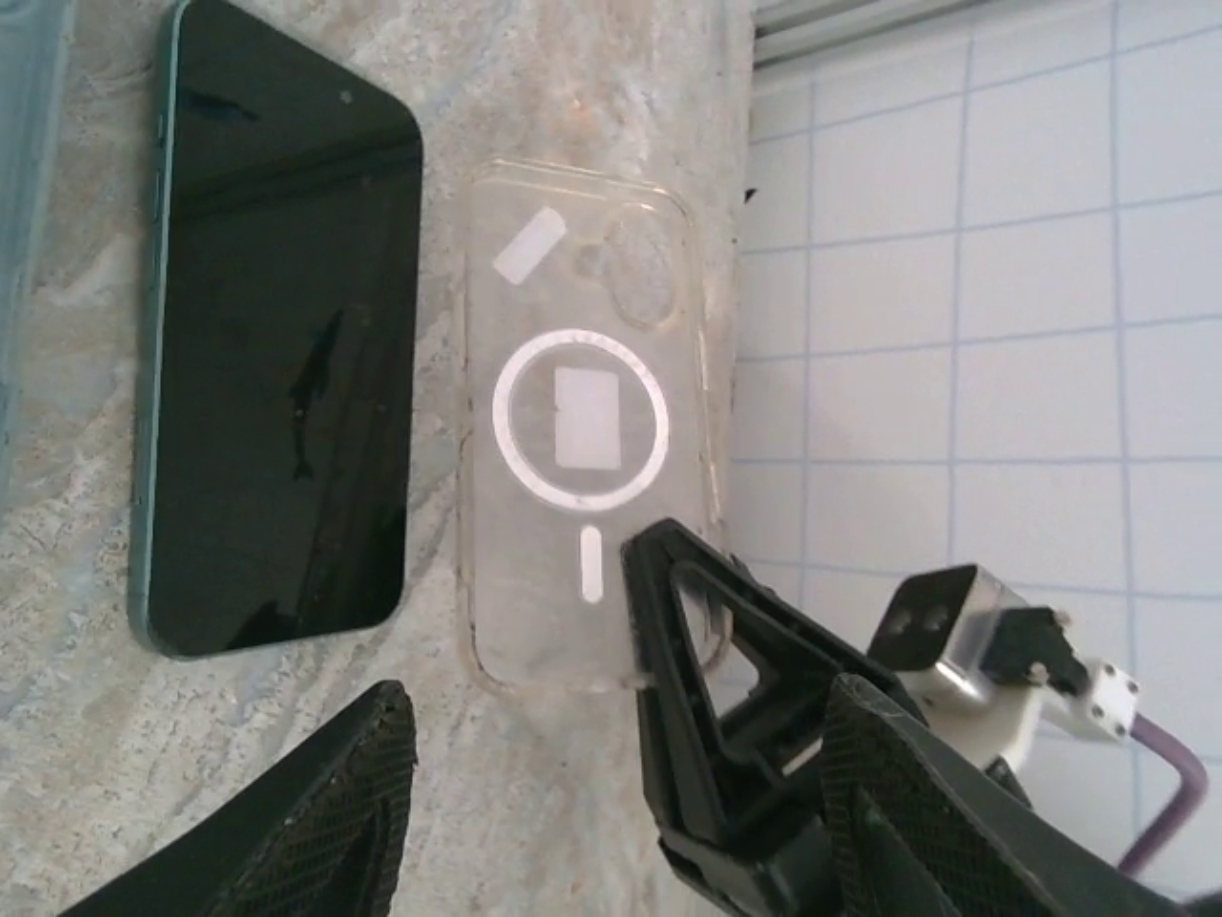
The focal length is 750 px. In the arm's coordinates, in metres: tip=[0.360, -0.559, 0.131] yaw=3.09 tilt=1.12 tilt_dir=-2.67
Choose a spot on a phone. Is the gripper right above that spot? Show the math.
Phone: at (277, 365)
Spot straight below the gripper: (139, 624)
Gap right in the image ≈ 0.031 m
Gap up in the image ≈ 0.055 m
Image right, in the arm's axes = (cos(yaw), sin(yaw)) = (cos(3.09), sin(3.09)) = (-0.999, 0.052)
Image up, in the arm's axes = (-sin(yaw), cos(yaw)) = (-0.052, -0.999)
Move = gap right × image right + gap up × image up = 0.031 × (-0.999, 0.052) + 0.055 × (-0.052, -0.999) = (-0.034, -0.053) m
New position = tip + move = (0.360, -0.559) + (-0.034, -0.053) = (0.326, -0.612) m
Length of the move = √((-0.034)² + (-0.053)²) = 0.063 m
Lined up (within 0.02 m)? 0.063 ≥ 0.02, so no
